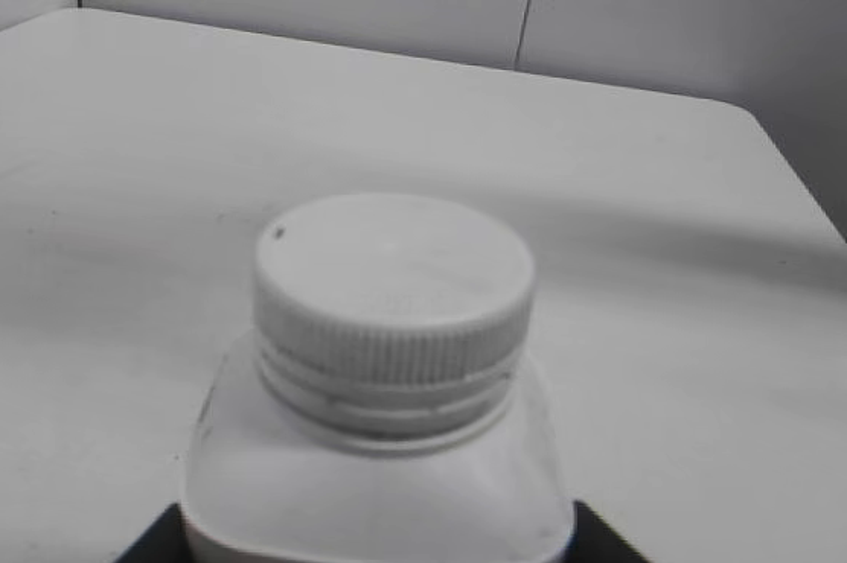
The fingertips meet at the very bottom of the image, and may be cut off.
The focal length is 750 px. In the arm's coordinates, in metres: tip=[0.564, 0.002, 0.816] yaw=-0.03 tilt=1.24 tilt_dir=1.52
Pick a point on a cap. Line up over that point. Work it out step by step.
Cap: at (395, 291)
Spot straight below the gripper: (376, 561)
Offset right in the image ≈ -0.001 m
Offset up in the image ≈ 0.009 m
Image right, in the arm's axes = (cos(yaw), sin(yaw)) = (cos(-0.03), sin(-0.03)) = (1.000, -0.030)
Image up, in the arm's axes = (-sin(yaw), cos(yaw)) = (0.030, 1.000)
Move = offset right × image right + offset up × image up = -0.001 × (1.000, -0.030) + 0.009 × (0.030, 1.000) = (-0.001, 0.009) m
Target = tip + move = (0.564, 0.002) + (-0.001, 0.009) = (0.563, 0.011) m
Length of the move = √((-0.001)² + 0.009²) = 0.009 m
Lined up already (within 0.02 m)? 0.009 < 0.02, so yes
